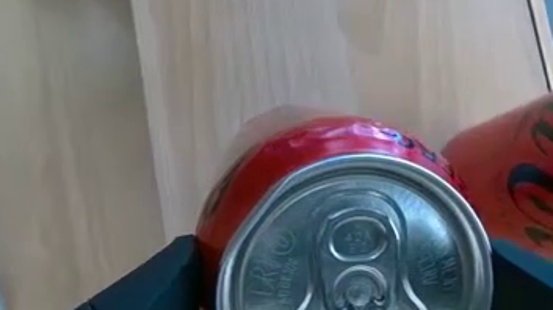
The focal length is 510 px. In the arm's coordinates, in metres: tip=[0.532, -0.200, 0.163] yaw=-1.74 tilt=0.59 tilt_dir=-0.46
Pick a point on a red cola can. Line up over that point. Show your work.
Red cola can: pixel (346, 282)
Where the gripper would land: (354, 258)
Gap right in the image ≈ -0.006 m
Gap up in the image ≈ -0.005 m
Image right, in the arm's axes = (cos(yaw), sin(yaw)) = (cos(-1.74), sin(-1.74)) = (-0.168, -0.986)
Image up, in the arm's axes = (-sin(yaw), cos(yaw)) = (0.986, -0.168)
Move = gap right · image right + gap up · image up = -0.006 · (-0.168, -0.986) + (-0.005) · (0.986, -0.168) = (-0.004, 0.007) m
Target = tip + move = (0.532, -0.200) + (-0.004, 0.007) = (0.528, -0.193) m
Length of the move = √((-0.004)² + 0.007²) = 0.008 m
Lined up already (within 0.02 m)? 0.008 < 0.02, so yes
